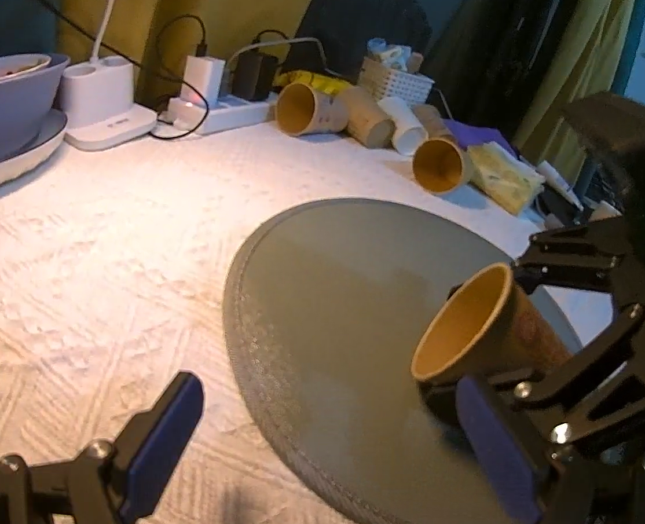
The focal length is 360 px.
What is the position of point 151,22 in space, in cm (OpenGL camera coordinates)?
(-19.5, 28.0, -30.5)

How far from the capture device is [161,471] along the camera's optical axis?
76mm

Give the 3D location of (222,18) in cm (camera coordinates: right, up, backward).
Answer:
(-12.8, 31.5, -36.5)

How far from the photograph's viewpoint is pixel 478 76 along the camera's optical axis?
1.054 m

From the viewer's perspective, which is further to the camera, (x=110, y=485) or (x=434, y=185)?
(x=434, y=185)

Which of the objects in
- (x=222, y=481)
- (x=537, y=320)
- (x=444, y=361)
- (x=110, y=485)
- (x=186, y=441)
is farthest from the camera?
(x=444, y=361)

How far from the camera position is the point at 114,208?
231 mm

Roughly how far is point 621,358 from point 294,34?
0.553 meters

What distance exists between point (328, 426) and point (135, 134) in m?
0.340

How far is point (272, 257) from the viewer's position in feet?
0.788

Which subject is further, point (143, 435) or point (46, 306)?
point (46, 306)

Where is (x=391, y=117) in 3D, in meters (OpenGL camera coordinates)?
(0.103, 0.220, -0.500)

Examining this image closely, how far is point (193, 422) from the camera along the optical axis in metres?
0.102

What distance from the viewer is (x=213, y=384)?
155 millimetres

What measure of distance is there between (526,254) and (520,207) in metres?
0.316

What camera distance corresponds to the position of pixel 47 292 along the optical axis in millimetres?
156

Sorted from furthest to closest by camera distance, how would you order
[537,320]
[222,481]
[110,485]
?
1. [537,320]
2. [222,481]
3. [110,485]

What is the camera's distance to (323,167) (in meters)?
0.394

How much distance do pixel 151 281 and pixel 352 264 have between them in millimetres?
139

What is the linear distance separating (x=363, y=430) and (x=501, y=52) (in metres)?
1.250

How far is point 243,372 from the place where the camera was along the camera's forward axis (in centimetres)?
16.4

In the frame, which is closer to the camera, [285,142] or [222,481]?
[222,481]

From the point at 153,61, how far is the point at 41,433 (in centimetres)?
41.3
